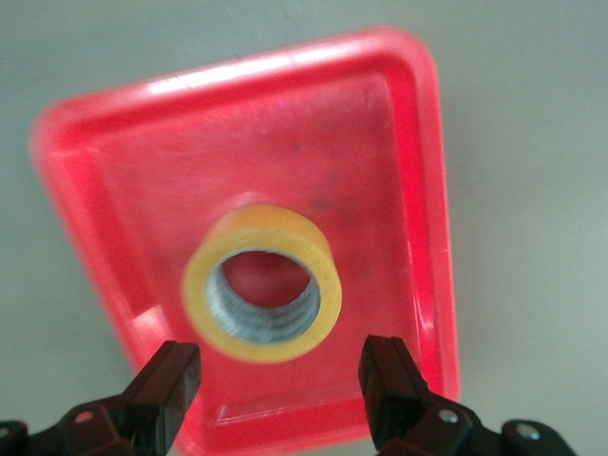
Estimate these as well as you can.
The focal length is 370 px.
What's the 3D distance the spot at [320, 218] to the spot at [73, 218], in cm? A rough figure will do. approx. 18cm
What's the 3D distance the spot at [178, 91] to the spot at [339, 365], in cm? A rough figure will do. approx. 27cm
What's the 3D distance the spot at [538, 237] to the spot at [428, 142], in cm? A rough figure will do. approx. 14cm
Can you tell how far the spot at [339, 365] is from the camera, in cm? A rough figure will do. approx. 34cm
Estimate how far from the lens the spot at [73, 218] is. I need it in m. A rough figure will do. approx. 0.25m
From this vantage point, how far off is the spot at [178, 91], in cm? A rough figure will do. approx. 23cm
